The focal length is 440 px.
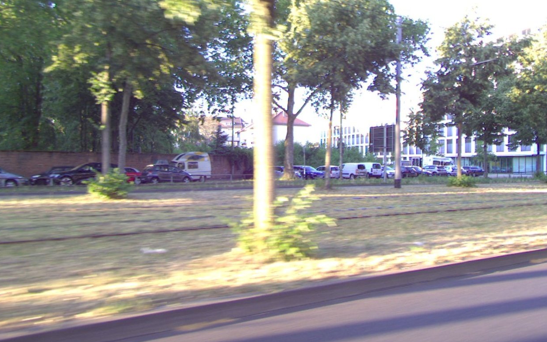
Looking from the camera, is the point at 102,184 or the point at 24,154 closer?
the point at 102,184

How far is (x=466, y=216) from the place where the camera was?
11.9m

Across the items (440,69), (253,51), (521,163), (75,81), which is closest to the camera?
(253,51)

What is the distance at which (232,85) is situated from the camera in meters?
31.9

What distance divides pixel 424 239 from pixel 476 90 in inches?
786

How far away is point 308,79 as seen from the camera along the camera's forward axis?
19468mm

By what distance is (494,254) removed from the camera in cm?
639

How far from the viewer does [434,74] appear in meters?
26.1

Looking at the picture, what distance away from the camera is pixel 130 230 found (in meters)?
8.37

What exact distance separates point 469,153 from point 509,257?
7787cm

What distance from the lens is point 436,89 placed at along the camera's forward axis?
979 inches

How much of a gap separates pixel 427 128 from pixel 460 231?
31630 millimetres

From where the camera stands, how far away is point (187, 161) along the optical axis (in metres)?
38.4

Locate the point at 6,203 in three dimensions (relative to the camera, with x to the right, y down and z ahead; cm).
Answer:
(-795, 93, 1280)

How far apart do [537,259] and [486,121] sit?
4414 centimetres

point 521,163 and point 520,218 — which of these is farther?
point 521,163

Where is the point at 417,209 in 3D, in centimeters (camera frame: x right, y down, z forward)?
(412, 105, 1272)

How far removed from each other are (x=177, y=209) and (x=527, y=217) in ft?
29.3

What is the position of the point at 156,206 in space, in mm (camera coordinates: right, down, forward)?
(-3422, 990, 12627)

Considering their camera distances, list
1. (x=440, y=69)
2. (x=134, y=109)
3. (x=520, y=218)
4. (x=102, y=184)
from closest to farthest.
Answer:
1. (x=520, y=218)
2. (x=102, y=184)
3. (x=440, y=69)
4. (x=134, y=109)

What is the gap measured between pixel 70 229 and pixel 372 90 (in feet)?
51.3

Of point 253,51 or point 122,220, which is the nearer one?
point 253,51

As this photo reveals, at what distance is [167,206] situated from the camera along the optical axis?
1256 centimetres
